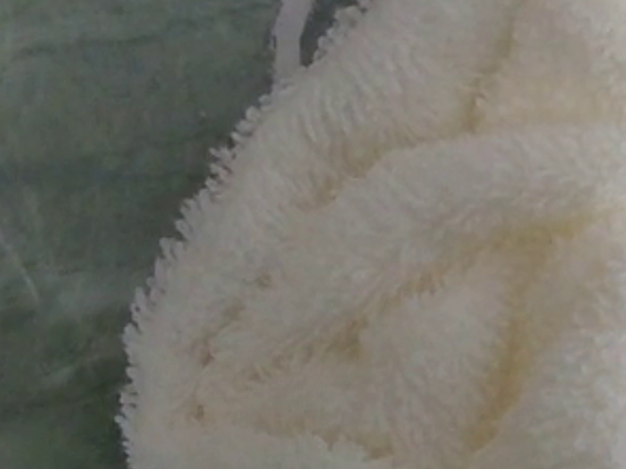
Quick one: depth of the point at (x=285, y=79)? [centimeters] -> 10.6
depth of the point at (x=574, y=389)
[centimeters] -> 8.8
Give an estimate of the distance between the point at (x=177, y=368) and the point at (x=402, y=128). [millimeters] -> 38
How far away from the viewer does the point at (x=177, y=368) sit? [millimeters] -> 110
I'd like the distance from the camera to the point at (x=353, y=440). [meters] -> 0.098
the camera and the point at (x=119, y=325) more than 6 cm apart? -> yes
